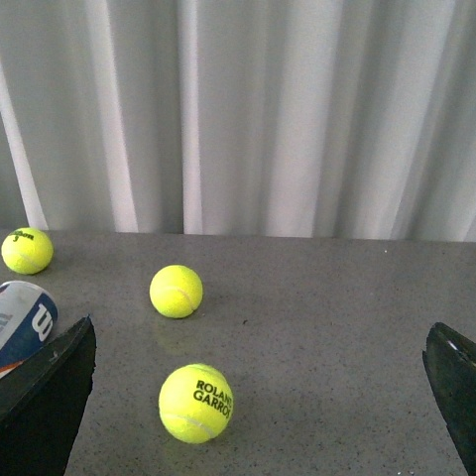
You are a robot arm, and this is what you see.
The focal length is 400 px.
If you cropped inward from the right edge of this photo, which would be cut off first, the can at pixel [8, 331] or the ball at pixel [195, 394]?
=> The ball.
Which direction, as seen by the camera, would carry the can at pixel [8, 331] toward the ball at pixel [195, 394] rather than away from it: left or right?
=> Right.
